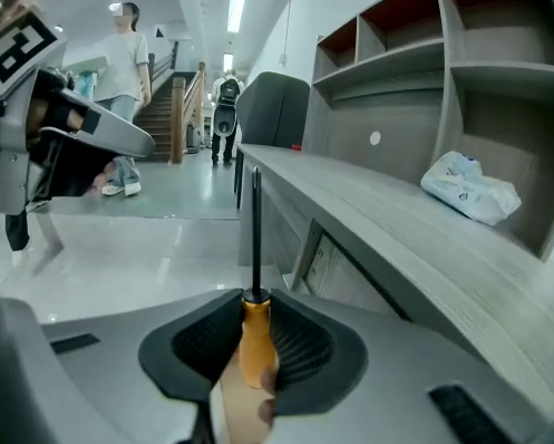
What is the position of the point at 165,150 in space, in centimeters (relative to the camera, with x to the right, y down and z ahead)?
(-184.5, -118.8, 227.9)

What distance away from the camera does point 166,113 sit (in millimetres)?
2590

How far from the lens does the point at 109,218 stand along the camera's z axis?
0.703 meters

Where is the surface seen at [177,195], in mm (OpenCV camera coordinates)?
(-748, -192, 1125)

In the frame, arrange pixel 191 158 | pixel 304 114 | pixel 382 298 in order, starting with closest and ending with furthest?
pixel 382 298, pixel 304 114, pixel 191 158

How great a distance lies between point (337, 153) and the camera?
723 mm

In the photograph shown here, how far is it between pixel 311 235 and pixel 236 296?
0.423ft

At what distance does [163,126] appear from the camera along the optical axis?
7.992 ft

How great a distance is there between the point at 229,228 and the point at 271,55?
232.5cm

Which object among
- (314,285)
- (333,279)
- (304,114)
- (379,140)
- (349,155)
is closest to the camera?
(333,279)

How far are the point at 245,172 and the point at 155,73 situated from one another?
494.2 centimetres

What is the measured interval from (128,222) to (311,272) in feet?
3.419

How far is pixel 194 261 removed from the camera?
0.958 metres

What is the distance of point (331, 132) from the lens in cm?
74.1

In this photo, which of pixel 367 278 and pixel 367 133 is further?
pixel 367 133

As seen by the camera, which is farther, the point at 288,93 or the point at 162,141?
the point at 162,141

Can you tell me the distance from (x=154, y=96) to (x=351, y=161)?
15.568 ft

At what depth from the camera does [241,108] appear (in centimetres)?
76.4

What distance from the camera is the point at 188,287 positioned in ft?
2.587

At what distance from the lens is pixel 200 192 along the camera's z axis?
4.153 feet

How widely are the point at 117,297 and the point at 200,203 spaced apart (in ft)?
2.458

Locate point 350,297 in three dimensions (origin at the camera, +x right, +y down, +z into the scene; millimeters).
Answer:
(73, 74, 154)

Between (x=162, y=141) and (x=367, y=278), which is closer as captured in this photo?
(x=367, y=278)
